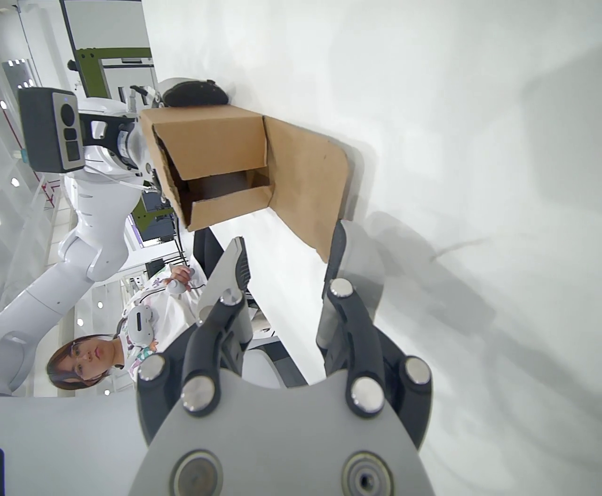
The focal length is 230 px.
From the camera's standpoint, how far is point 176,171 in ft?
0.571

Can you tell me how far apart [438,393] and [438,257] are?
8.2cm

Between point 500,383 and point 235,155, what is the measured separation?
0.198 metres

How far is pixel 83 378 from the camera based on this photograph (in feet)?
2.283

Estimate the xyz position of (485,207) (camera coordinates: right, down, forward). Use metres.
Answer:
(0.061, -0.008, 0.072)

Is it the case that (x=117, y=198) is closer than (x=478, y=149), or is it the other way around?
(x=478, y=149)

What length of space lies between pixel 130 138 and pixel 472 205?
12.15 inches

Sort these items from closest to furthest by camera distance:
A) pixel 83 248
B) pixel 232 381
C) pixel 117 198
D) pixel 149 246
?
1. pixel 232 381
2. pixel 117 198
3. pixel 83 248
4. pixel 149 246

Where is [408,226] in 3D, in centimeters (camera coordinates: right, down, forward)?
(4.8, -0.3, 9.8)

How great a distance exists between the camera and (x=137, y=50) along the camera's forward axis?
64.5cm

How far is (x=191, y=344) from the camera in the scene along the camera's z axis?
0.069m

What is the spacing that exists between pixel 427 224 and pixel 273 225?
151 millimetres

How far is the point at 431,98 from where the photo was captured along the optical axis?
0.075 meters

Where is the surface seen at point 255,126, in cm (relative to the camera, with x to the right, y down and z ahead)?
(-3.4, -8.1, 16.9)

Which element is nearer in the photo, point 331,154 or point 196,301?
point 331,154

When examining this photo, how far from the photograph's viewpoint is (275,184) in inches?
7.34

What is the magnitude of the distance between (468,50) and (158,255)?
5453mm

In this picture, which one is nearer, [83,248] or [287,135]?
[287,135]

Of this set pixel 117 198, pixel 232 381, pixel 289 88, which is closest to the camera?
pixel 232 381

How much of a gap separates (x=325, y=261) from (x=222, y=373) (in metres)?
0.106

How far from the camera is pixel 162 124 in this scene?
0.136 m

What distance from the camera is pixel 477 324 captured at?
8.6cm

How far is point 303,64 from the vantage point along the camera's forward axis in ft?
0.392
